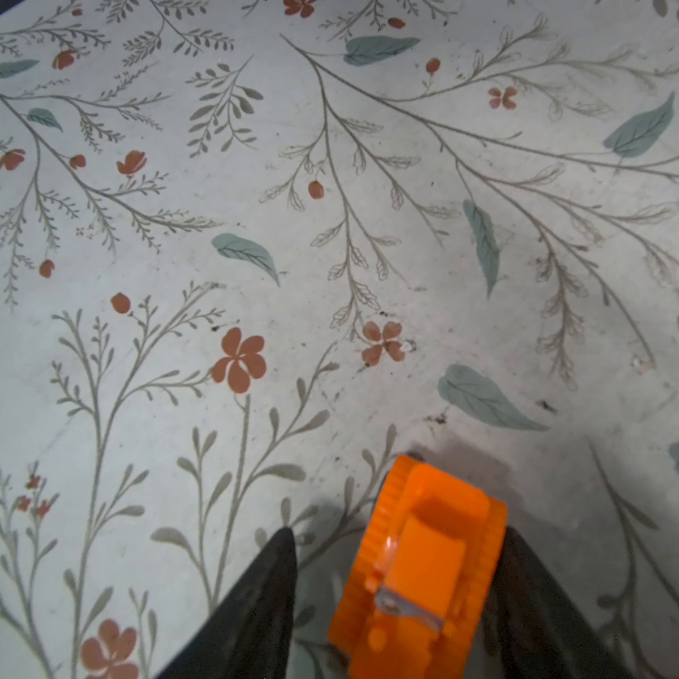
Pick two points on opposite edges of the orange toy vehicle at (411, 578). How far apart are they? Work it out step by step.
Actual size ≈ 2.8 cm
Edges: (356, 558), (483, 605)
Apparent size = √((483 - 356)² + (605 - 558)²) = 135 px
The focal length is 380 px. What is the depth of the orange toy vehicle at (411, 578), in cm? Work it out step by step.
Distance = focal length × actual size / apparent size = 380 × 2.8 / 135 = 7.9 cm
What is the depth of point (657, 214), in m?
0.125
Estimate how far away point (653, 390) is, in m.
0.106
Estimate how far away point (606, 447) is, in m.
0.103
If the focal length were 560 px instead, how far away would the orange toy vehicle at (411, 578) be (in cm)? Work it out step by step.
Distance = focal length × actual size / apparent size = 560 × 2.8 / 135 = 11.6 cm
